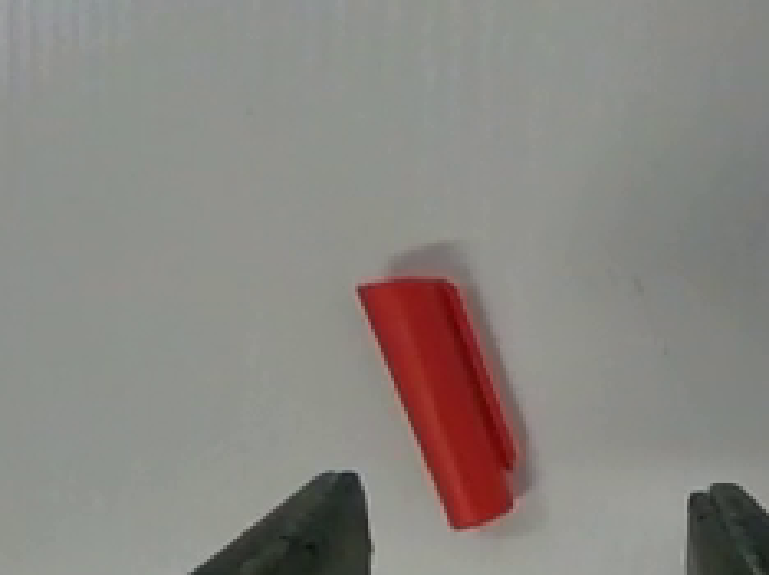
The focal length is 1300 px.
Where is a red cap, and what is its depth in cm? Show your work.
Location: (415, 313)
Endpoints: (403, 279), (498, 518)
Apparent size = √((498 - 403)² + (518 - 279)²) = 257 px
Physical size ≈ 4.0 cm
Distance = focal length · physical size / apparent size = 1300 · 4.0 / 257 = 20.2 cm
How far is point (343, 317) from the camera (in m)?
0.211
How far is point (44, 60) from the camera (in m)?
0.213
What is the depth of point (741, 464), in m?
0.205
